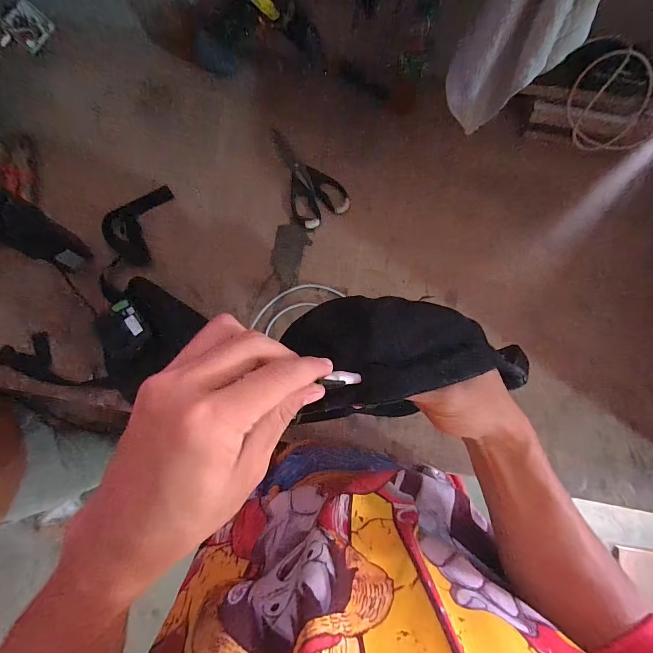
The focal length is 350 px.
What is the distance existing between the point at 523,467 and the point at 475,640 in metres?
0.116

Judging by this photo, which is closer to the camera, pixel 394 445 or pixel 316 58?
pixel 394 445

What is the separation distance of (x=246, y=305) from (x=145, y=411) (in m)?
0.445

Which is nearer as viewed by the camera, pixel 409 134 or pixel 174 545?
pixel 174 545

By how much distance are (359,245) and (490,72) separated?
0.953 ft

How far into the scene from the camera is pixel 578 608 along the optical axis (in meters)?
0.251

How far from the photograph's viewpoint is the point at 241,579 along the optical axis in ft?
0.899

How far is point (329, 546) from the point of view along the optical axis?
25.2 cm

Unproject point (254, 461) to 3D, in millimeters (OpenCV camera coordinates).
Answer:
(-38, 71, 182)

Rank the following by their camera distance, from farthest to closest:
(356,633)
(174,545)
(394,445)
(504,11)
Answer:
(394,445), (504,11), (356,633), (174,545)

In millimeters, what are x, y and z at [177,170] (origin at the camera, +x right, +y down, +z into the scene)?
(-282, -297, 658)

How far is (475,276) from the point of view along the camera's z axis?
2.022 feet

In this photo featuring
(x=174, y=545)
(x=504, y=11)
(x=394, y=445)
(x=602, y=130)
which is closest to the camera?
(x=174, y=545)

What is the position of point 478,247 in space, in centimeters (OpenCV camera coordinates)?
(27.5, -14.4, 62.7)

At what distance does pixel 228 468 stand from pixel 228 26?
2.508 feet

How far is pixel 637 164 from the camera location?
0.667 meters

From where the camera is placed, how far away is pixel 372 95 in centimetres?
62.6

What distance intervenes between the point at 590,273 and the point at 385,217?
0.369 m

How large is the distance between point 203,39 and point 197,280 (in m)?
0.444

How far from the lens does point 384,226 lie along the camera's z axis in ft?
2.030

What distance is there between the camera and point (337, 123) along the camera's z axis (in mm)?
656

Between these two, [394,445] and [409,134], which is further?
[409,134]

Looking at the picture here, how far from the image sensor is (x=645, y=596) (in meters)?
1.273
